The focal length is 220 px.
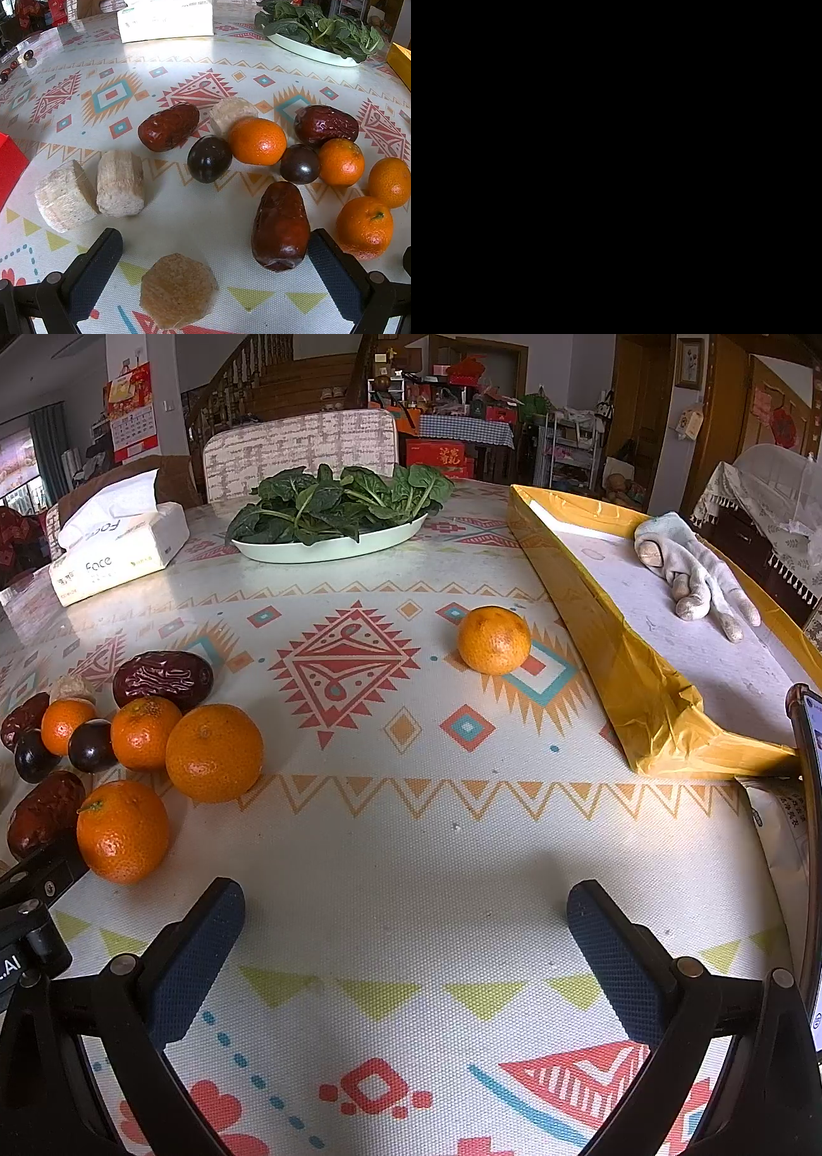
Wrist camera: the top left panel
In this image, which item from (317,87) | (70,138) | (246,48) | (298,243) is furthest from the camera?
(246,48)

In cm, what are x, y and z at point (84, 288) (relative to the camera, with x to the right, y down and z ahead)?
(-4.9, 4.8, 6.8)

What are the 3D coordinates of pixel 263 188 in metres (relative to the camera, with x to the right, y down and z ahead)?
(0.036, 0.014, 0.131)

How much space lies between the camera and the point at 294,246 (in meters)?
0.08

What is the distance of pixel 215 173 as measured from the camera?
0.401 ft

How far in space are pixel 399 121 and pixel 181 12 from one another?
30.5 cm

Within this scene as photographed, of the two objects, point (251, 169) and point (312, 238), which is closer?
point (312, 238)

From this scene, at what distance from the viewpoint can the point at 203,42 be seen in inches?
10.34

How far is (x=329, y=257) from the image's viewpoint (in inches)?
3.08

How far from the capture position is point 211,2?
9.45 inches

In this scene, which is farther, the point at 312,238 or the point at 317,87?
the point at 317,87

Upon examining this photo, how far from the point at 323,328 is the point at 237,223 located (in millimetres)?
79

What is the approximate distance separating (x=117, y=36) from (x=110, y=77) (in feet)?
0.54

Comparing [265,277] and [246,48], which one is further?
[246,48]

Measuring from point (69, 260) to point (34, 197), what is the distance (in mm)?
66

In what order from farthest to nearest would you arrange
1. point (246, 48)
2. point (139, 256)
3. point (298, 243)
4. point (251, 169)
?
1. point (246, 48)
2. point (251, 169)
3. point (139, 256)
4. point (298, 243)

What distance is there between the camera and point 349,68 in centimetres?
23.1

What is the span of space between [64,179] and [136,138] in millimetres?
72

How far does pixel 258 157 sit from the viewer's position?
11.8 centimetres

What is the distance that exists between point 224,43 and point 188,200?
23.0 cm

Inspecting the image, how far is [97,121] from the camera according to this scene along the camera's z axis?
0.17 m

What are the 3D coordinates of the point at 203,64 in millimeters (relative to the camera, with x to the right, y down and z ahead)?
(-3, -115, 225)

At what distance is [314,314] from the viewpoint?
0.276 ft
